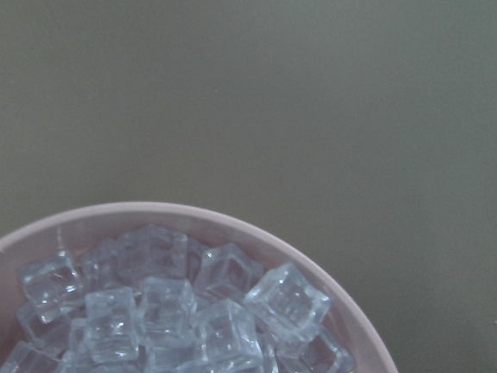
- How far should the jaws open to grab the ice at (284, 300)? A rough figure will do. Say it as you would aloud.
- Three centimetres.
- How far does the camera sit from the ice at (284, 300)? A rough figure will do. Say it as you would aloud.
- Fifteen centimetres.
